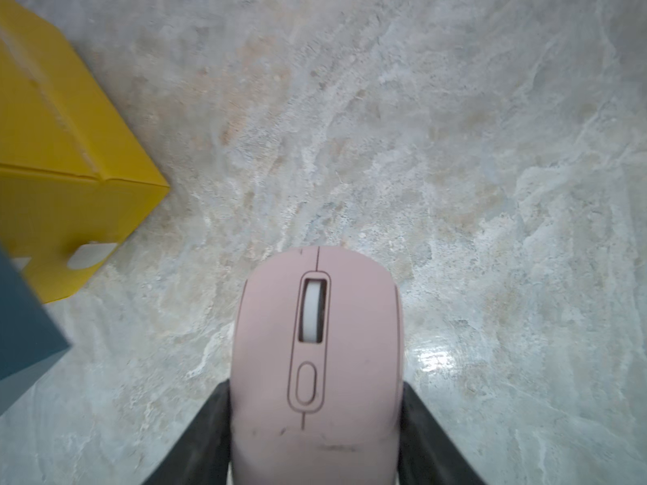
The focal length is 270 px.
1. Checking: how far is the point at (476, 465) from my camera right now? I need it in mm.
243 millimetres
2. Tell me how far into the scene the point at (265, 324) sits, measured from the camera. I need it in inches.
3.7 inches
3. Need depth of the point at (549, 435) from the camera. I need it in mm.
229 millimetres
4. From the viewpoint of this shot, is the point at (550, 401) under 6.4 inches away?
no
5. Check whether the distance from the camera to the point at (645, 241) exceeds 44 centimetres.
no
